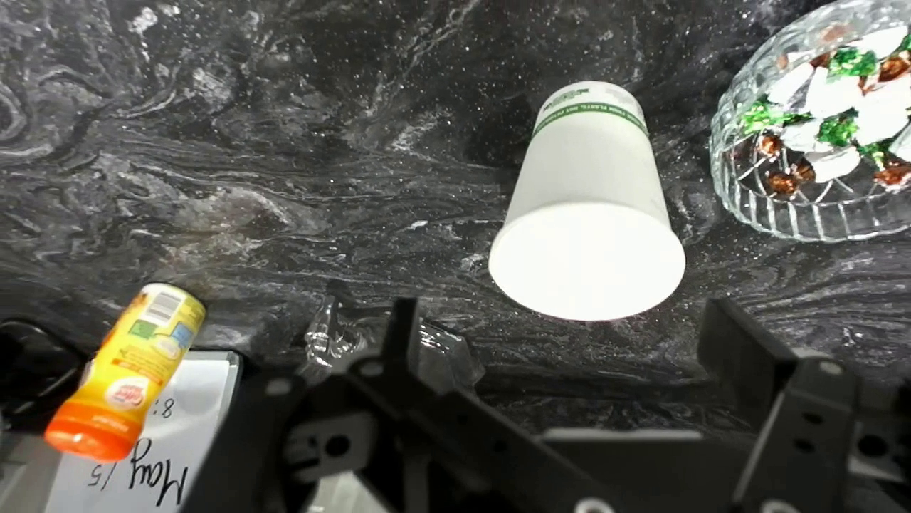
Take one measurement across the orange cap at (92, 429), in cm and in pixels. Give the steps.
Real size ≈ 4.7 cm
Edge pixels: (85, 456), (99, 409)
Apparent size = √((99 - 85)² + (456 - 409)²) = 49 px
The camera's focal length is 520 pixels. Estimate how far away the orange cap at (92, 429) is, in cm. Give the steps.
Distance from the camera = focal length · real size / apparent size = 520 · 4.7 / 49 = 49.9 cm
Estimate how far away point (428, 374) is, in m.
0.53
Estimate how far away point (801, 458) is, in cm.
8.1
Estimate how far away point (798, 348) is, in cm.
46.3
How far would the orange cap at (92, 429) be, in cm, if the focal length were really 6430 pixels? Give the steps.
Distance from the camera = focal length · real size / apparent size = 6430 · 4.7 / 49 = 616.8 cm
